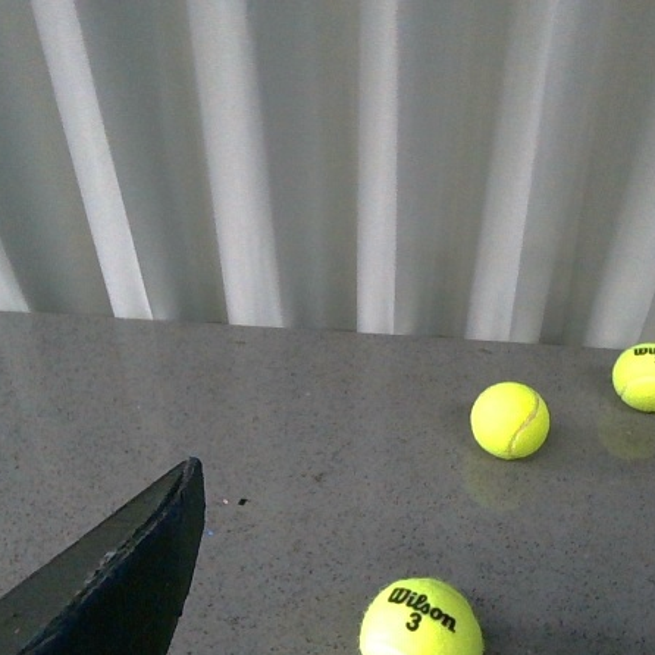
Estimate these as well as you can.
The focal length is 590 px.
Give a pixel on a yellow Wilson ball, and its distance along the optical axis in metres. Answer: (419, 641), 0.303 m
